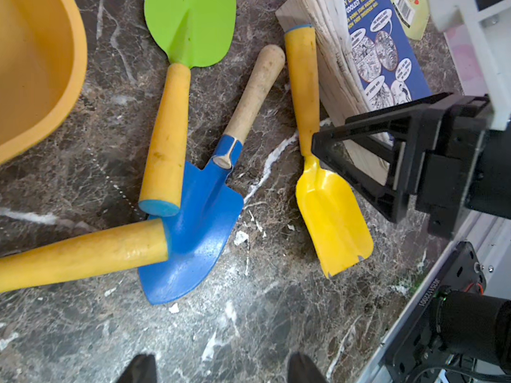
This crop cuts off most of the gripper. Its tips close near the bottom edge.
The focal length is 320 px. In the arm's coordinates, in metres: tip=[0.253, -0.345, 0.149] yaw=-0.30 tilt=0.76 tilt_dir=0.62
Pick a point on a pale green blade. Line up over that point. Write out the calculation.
Pale green blade: pixel (189, 4)
Going straight down, the gripper lands at: (118, 293)
Error right in the picture ≈ 0.041 m
Error up in the picture ≈ 0.198 m
Picture right, in the arm's axes = (cos(yaw), sin(yaw)) = (cos(-0.30), sin(-0.30)) = (0.955, -0.296)
Picture up, in the arm's axes = (-sin(yaw), cos(yaw)) = (0.296, 0.955)
Move = error right × picture right + error up × picture up = 0.041 × (0.955, -0.296) + 0.198 × (0.296, 0.955) = (0.098, 0.177) m
New position = tip + move = (0.253, -0.345) + (0.098, 0.177) = (0.351, -0.168) m
Length of the move = √(0.098² + 0.177²) = 0.202 m
Lined up to begin with (within 0.02 m)? 0.202 ≥ 0.02, so no
